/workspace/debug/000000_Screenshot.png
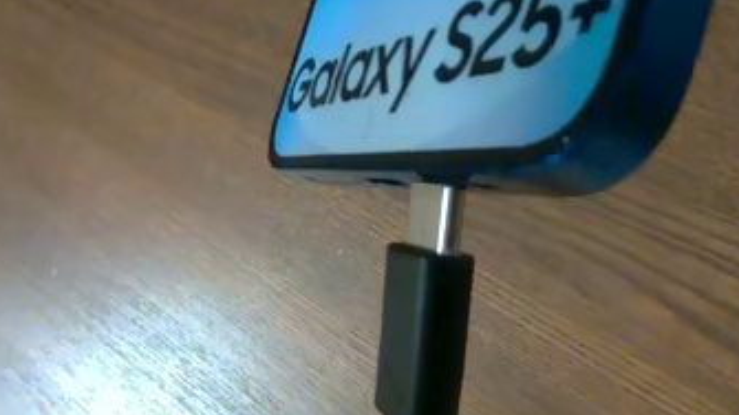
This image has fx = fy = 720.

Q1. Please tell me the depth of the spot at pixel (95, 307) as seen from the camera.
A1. It's about 37.5 centimetres away.

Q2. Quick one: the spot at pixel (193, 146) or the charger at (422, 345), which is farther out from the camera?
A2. The spot at pixel (193, 146) is farther.

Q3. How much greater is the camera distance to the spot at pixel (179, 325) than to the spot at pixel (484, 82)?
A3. Roughly 27.3 centimetres farther from the camera.

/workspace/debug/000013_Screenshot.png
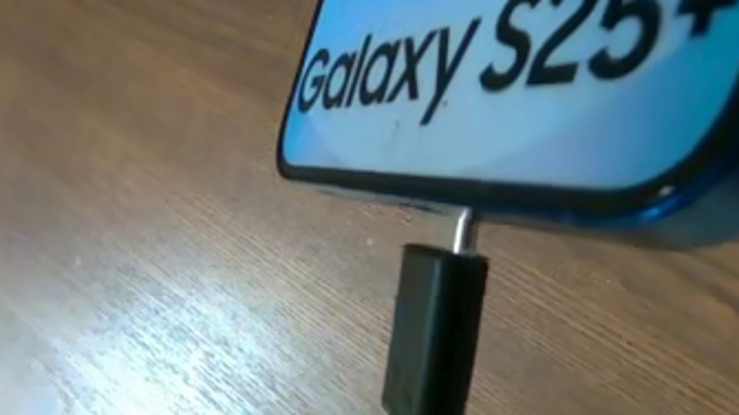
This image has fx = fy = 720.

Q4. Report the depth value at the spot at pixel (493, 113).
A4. About 6.1 centimetres.

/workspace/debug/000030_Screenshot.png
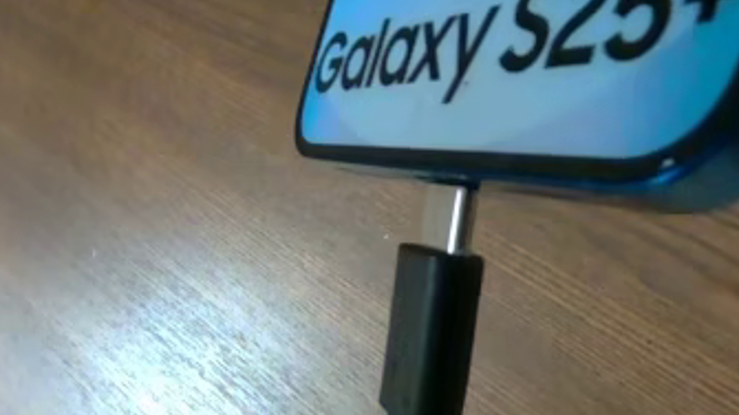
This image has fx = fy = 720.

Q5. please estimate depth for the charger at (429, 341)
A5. It's roughly 8.5 centimetres from the lens.

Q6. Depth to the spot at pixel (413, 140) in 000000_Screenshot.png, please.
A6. Somewhere near 7.9 centimetres.

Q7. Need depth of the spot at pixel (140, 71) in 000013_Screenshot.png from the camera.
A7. Its depth is about 37.6 centimetres.

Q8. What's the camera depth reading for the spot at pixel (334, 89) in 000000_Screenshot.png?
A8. Roughly 10.1 centimetres.

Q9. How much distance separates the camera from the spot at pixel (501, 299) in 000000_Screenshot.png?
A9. It's roughly 26.3 centimetres from the lens.

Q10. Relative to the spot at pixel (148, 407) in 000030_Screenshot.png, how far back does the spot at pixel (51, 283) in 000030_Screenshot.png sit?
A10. About 5.6 centimetres.

